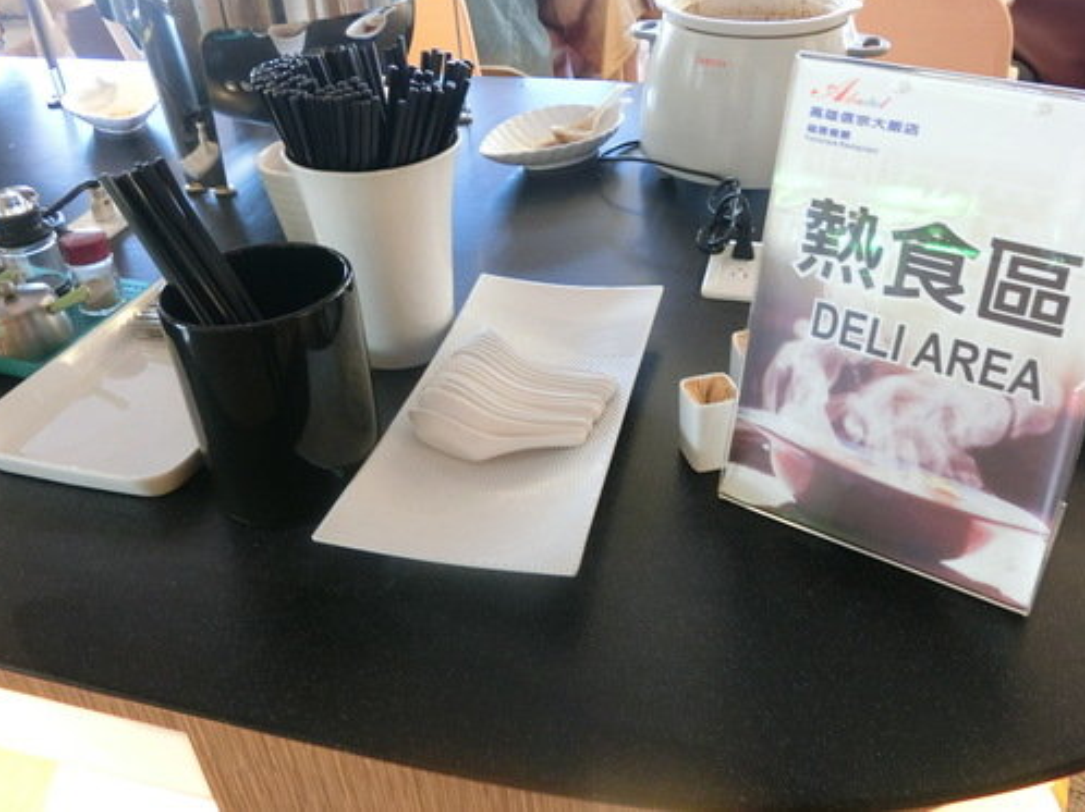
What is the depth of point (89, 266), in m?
0.903
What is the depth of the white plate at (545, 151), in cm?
124.5
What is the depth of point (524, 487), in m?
0.751
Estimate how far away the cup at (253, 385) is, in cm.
66.2
